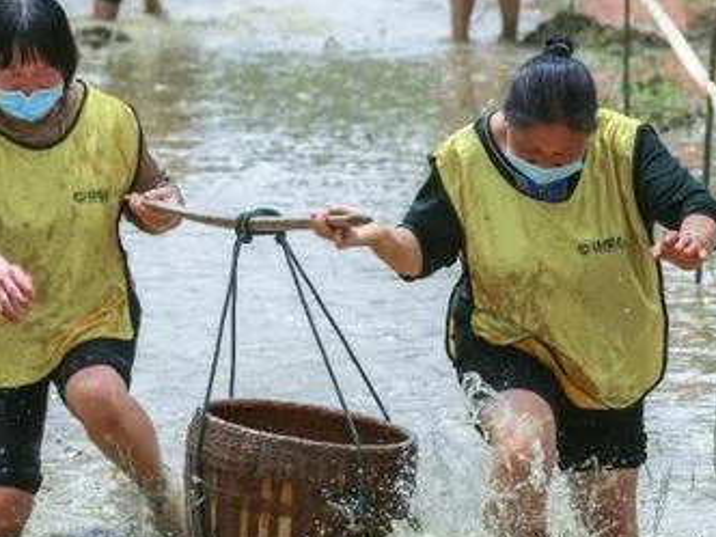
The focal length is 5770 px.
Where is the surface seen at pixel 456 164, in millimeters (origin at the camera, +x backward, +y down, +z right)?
(-12656, -227, 215)

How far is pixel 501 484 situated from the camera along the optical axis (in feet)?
40.6

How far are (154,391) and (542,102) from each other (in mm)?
4877

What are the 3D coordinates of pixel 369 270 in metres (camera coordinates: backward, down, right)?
(-19.61, 0.01, 0.04)

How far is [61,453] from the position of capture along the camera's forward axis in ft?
51.5

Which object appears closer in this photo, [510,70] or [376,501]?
[376,501]

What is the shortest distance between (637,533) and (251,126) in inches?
433

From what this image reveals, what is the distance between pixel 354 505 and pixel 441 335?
5203mm

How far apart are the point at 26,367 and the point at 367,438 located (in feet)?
2.67

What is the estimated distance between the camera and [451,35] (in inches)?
1109

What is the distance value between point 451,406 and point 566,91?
4466 mm

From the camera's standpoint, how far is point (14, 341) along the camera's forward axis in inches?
530

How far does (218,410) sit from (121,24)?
612 inches

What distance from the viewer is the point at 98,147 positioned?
1349cm

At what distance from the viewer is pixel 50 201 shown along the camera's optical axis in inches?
525

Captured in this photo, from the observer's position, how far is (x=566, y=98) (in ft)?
39.6

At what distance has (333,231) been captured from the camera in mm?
12134

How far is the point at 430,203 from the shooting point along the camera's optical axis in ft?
41.5

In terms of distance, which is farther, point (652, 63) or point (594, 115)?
point (652, 63)

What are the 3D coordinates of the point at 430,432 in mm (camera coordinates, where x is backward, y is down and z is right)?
(-15240, 433, 191)

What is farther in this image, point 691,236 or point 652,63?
point 652,63
